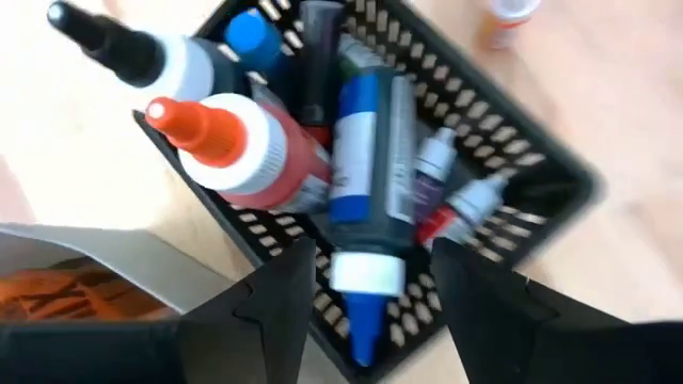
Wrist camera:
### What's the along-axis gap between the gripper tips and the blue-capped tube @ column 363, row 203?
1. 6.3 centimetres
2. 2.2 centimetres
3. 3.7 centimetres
2.

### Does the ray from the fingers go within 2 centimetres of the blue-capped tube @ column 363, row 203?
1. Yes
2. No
1.

